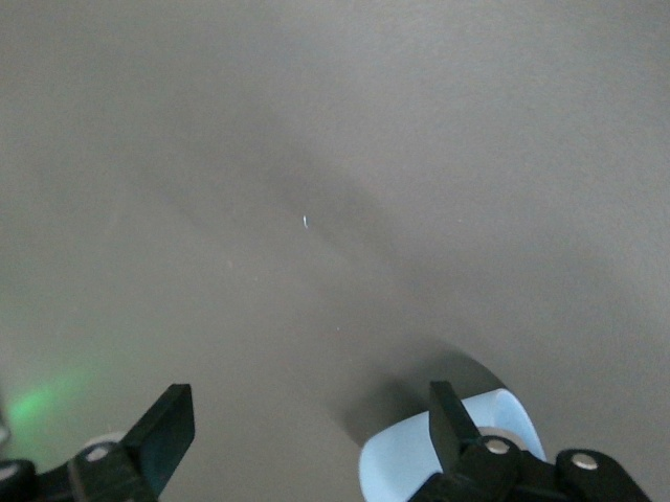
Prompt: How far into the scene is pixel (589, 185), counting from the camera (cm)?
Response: Approx. 22.5 centimetres

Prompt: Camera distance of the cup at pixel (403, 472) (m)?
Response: Approx. 0.259 metres

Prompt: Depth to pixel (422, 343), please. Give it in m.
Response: Approx. 0.287 metres

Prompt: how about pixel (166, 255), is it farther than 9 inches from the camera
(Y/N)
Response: Y

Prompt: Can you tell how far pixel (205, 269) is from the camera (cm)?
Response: Approx. 33.6 centimetres

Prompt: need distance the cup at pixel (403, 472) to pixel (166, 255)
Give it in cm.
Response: Approx. 25.0 centimetres

